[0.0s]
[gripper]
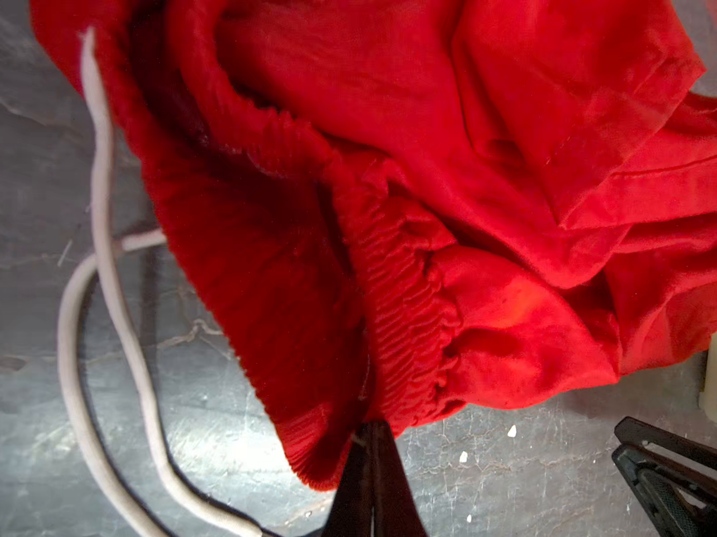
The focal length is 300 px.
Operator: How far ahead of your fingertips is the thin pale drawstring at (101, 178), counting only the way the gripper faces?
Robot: 0.056 meters
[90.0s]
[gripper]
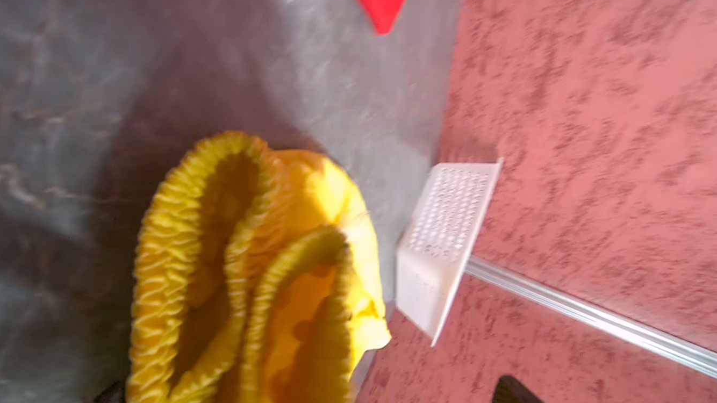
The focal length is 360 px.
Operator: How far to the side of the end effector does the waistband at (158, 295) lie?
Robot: 0.039 meters left
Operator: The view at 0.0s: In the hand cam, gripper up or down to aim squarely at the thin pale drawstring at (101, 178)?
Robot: up
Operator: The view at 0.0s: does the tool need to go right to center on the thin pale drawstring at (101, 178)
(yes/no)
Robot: no
